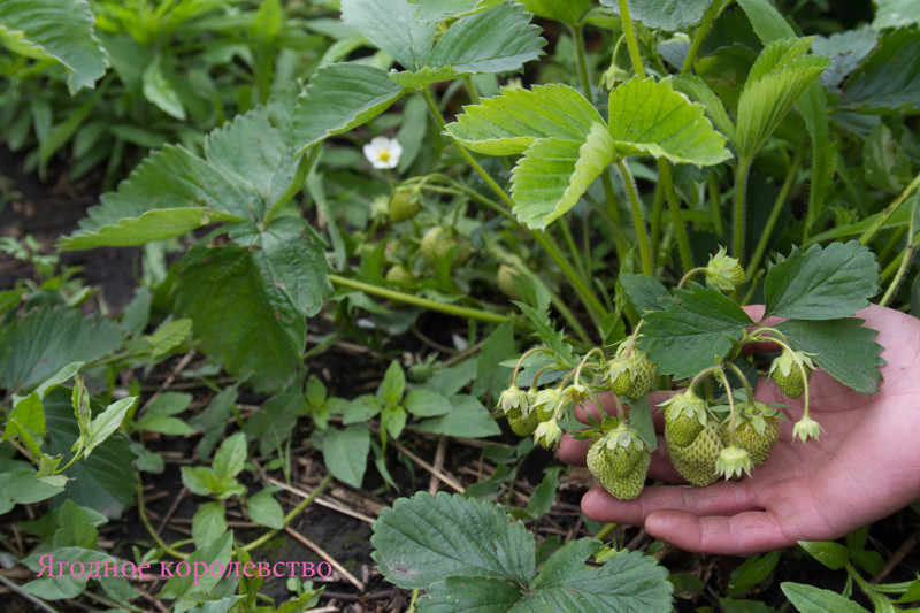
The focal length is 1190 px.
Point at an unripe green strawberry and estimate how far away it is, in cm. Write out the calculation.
Location: (620, 462)
Edge pixels: (612, 430), (630, 499)
Size in the image = √((630 - 612)² + (499 - 430)²) = 71 px
True size ≈ 2.6 cm
Depth = focal length · true size / size in the image = 1190 · 2.6 / 71 = 43.6 cm
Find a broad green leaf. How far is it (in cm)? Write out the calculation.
Location: (144, 228)
Edge pixels: (59, 244), (236, 216)
Size in the image = √((236 - 59)² + (244 - 216)²) = 179 px
True size ≈ 7.9 cm
Depth = focal length · true size / size in the image = 1190 · 7.9 / 179 = 52.5 cm
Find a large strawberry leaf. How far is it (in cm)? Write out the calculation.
Location: (504, 564)
Edge pixels: (373, 536), (669, 596)
Size in the image = √((669 - 373)² + (596 - 536)²) = 302 px
True size ≈ 11.3 cm
Depth = focal length · true size / size in the image = 1190 · 11.3 / 302 = 44.5 cm
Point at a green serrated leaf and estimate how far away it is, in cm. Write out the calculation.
Location: (259, 298)
Edge pixels: (238, 374), (275, 220)
Size in the image = √((275 - 238)² + (374 - 220)²) = 158 px
True size ≈ 7.4 cm
Depth = focal length · true size / size in the image = 1190 · 7.4 / 158 = 55.7 cm
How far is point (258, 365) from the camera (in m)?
0.56
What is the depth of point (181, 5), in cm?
74.1
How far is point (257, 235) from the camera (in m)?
0.55
